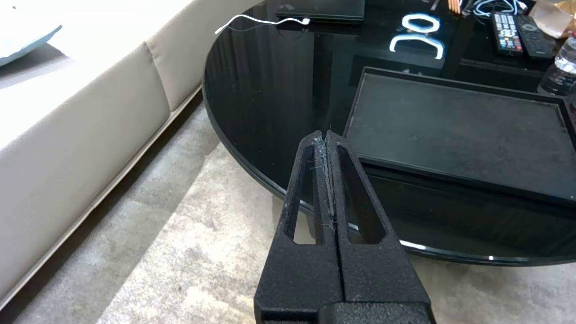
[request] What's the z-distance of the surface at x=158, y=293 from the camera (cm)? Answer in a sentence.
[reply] The distance between the lens and the surface at x=158, y=293 is 81.3 centimetres.
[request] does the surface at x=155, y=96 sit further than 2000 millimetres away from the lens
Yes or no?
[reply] no
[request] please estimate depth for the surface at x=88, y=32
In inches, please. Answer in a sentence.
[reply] The range from the camera to the surface at x=88, y=32 is 34.3 inches.
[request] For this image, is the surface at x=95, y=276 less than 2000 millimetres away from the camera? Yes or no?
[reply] yes
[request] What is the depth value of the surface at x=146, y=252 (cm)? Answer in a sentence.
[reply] Looking through the camera, the surface at x=146, y=252 is about 89.1 centimetres away.
